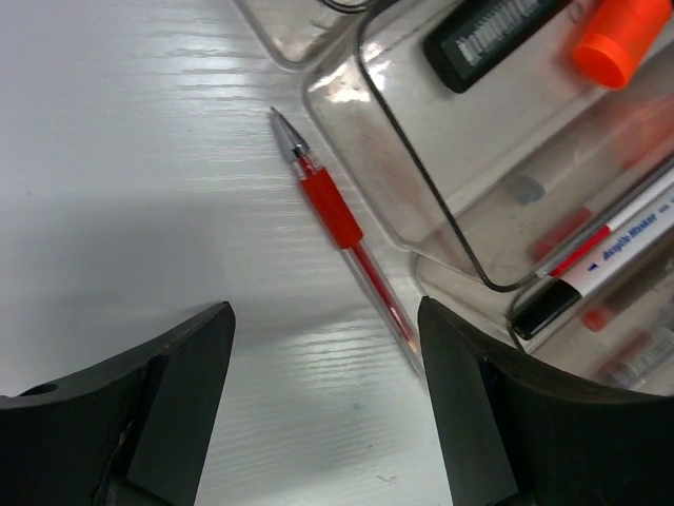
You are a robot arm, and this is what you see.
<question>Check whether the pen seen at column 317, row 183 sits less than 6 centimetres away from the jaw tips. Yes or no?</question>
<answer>yes</answer>
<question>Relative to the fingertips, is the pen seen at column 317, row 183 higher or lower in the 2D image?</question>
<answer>higher</answer>
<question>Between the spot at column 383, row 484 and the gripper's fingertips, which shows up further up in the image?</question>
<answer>the gripper's fingertips</answer>
